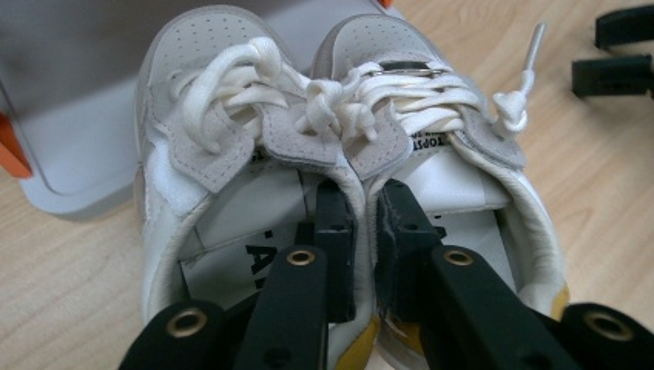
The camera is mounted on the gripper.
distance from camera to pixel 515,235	11.1 cm
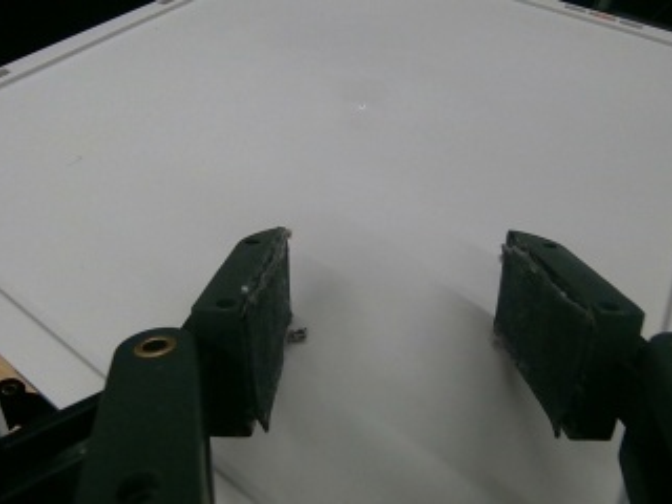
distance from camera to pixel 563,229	12.9 cm
